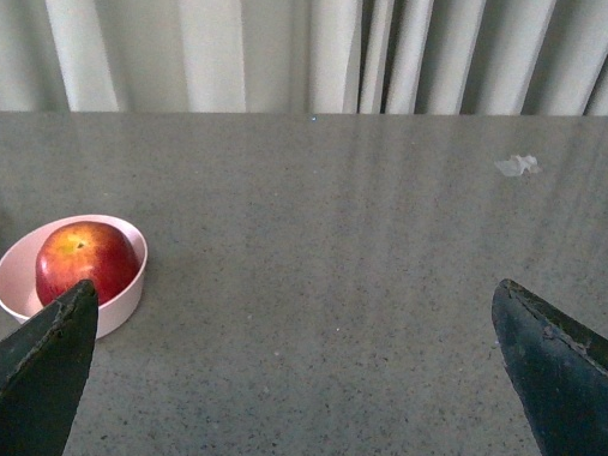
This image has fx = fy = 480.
lateral gap from the gripper to the apple @ column 85, row 249 ... 13.7 centimeters left
lateral correction for the bowl @ column 13, row 288 ... Left
approach-axis distance from the gripper tips to the bowl @ column 13, row 288 ... 21.6 centimeters
